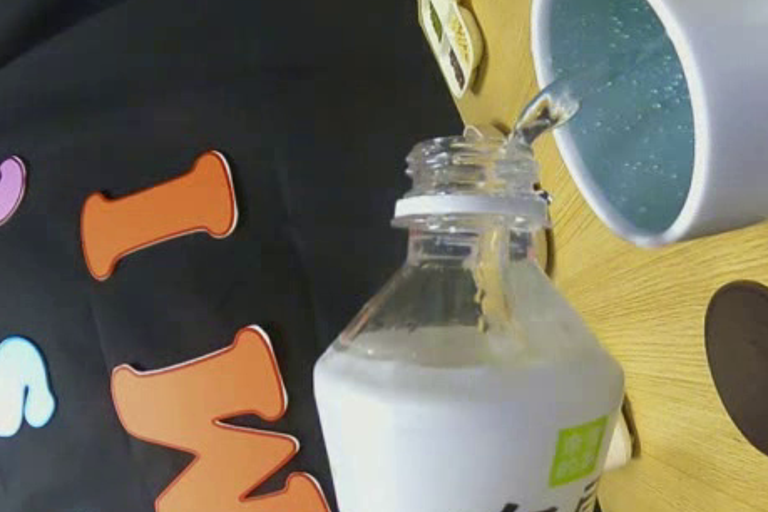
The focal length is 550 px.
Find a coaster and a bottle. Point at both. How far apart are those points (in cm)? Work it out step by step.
Coaster: at (767, 368), depth ≈ 22.2 cm
Bottle: at (469, 492), depth ≈ 8.6 cm
Offset across the image ≈ 13.8 cm
Depth offset = 22.2 − 8.6 = 13.6 cm
Total distance = √(offset across the image² + depth offset²) = √(13.8² + 13.6²) = 19.4 cm
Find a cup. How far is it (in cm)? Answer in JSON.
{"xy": [767, 82], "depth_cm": 6.4}
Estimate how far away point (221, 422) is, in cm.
73.8
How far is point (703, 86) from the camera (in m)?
0.064
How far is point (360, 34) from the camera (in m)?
0.776
